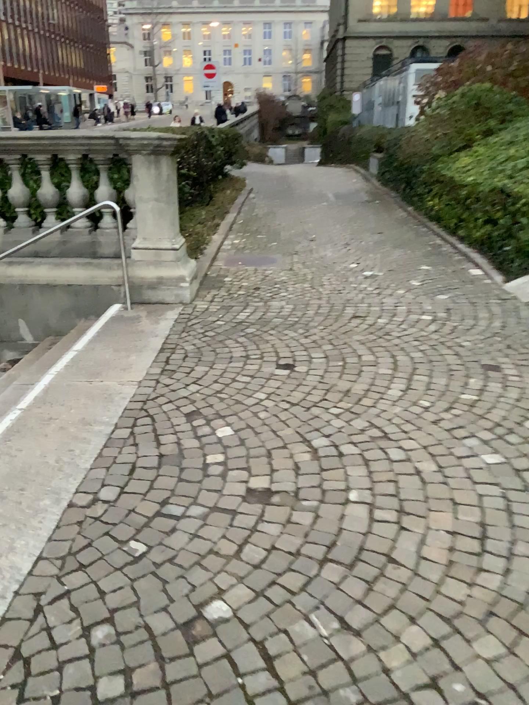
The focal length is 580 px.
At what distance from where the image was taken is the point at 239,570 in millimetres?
2109

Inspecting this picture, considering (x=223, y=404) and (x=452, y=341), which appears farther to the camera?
(x=452, y=341)

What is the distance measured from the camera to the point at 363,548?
7.18ft

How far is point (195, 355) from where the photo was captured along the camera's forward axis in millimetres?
4086

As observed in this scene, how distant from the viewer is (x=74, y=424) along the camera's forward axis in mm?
3143

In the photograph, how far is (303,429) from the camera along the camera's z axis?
10.1 ft

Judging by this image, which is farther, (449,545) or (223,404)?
(223,404)

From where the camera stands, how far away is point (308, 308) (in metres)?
4.99

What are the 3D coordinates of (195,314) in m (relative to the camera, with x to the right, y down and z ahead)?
(-0.57, -0.26, 4.90)

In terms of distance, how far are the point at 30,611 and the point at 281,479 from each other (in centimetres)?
115

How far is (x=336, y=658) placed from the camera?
1736mm

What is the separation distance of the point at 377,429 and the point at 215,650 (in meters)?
1.56

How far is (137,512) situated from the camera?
2.44m

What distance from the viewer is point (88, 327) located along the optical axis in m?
4.68

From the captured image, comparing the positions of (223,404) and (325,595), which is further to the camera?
(223,404)

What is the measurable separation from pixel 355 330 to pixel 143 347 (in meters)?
1.62

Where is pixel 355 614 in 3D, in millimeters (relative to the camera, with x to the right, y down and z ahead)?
(299, 874, 1889)

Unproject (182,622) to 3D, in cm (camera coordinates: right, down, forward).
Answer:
(-26, 90, 188)

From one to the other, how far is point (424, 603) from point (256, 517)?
75 centimetres

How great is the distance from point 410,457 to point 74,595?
5.25 ft

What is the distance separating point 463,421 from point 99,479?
6.21 feet

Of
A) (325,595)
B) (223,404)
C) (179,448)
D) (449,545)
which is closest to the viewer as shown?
(325,595)

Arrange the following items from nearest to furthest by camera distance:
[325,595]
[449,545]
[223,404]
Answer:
[325,595]
[449,545]
[223,404]
